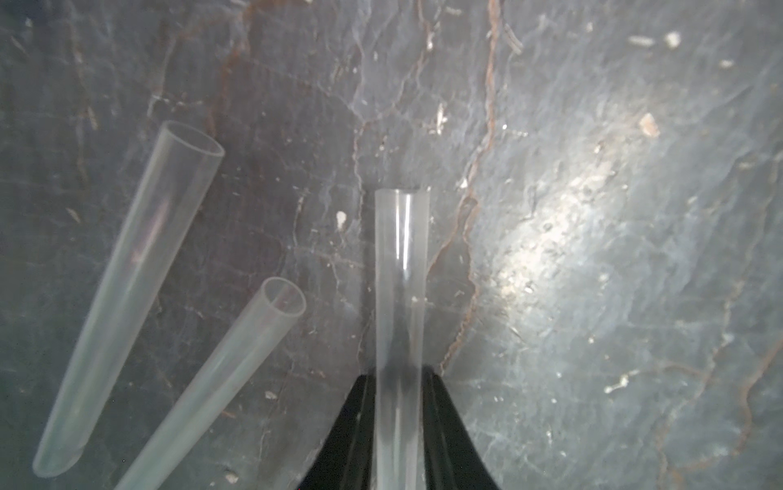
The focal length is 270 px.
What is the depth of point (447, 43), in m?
0.07
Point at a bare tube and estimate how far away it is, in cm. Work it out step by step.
Position in the image: (275, 307)
Opposite edges: (193, 379), (227, 404)
Span in pixels = sqrt((227 - 193)^2 + (404 - 379)^2) = 42 px
Actual span ≈ 1.6 cm
Depth = focal length * actual span / span in pixels = 270 * 1.6 / 42 = 10.3 cm
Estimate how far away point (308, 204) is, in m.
0.09
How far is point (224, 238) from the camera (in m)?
0.09
